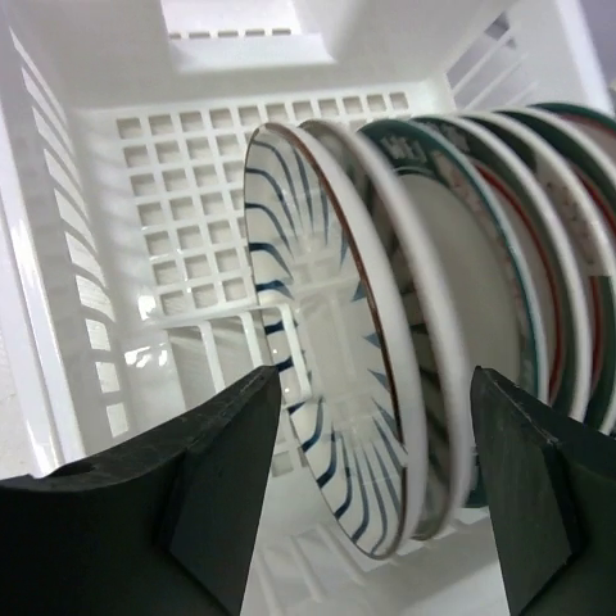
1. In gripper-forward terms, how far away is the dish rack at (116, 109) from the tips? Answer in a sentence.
In the pointing direction, the distance still to close between the jaws and the dish rack at (116, 109) is 8.8 inches.
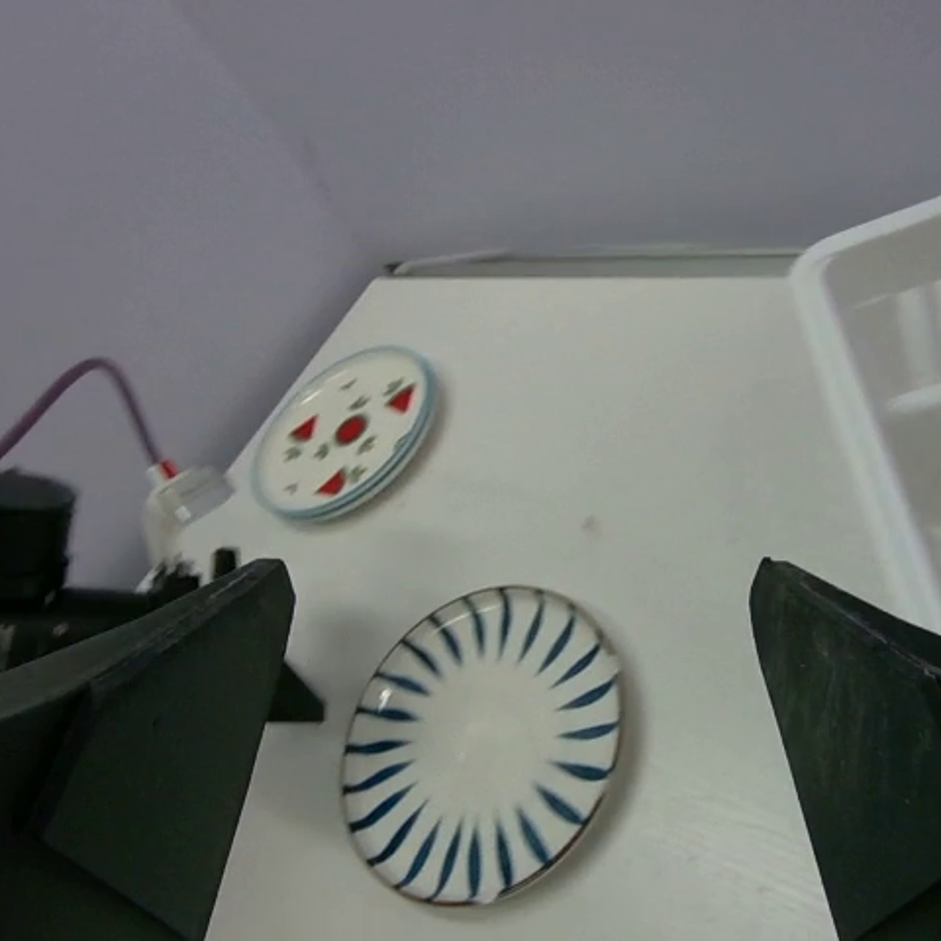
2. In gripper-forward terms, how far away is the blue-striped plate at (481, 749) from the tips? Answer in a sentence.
In the pointing direction, the distance still to close between the jaws and the blue-striped plate at (481, 749) is 4.0 inches.
